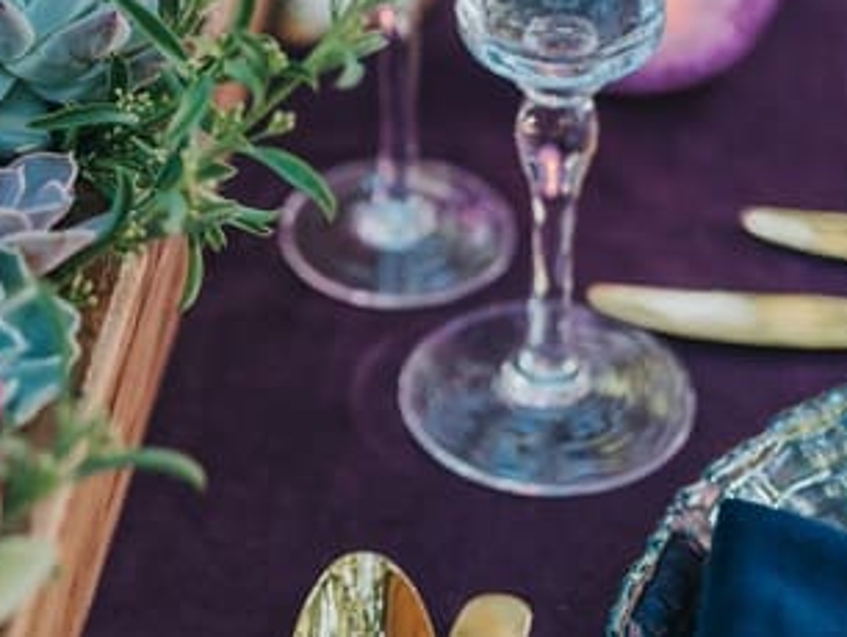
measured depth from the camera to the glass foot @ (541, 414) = 81.2 cm
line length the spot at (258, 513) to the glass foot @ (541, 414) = 7.4 cm
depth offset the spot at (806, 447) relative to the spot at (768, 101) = -14.7 cm
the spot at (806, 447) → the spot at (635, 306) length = 8.5 cm
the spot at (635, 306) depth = 84.4 cm
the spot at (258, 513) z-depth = 79.6 cm
